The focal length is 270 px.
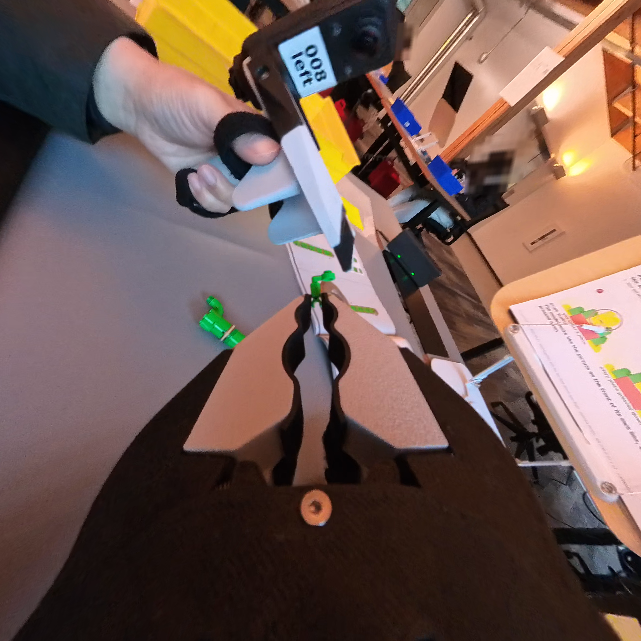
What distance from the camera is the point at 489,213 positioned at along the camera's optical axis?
2.692 meters

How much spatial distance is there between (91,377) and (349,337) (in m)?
0.166

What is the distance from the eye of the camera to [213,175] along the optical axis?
191 mm

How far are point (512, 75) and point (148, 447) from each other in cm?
728.3

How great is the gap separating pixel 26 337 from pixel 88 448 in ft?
0.243

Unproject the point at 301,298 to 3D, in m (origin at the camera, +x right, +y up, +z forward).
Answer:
(-0.009, 0.011, 0.128)

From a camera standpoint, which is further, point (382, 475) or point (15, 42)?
point (15, 42)

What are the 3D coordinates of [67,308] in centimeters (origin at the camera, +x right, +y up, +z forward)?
(-16.3, 0.8, 17.4)

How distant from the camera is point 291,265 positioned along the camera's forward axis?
35.1 centimetres

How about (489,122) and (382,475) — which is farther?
(489,122)

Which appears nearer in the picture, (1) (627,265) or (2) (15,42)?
(2) (15,42)

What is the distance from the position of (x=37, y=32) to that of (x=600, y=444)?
0.598 meters

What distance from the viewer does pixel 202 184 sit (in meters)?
0.197

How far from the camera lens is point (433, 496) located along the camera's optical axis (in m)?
0.052

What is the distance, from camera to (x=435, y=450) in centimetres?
6.4

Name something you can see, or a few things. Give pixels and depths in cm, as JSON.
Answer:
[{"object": "short green bamboo segment", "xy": [218, 326], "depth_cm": 22.2}]

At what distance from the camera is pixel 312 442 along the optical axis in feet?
0.798

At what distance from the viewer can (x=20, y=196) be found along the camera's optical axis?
0.188 metres
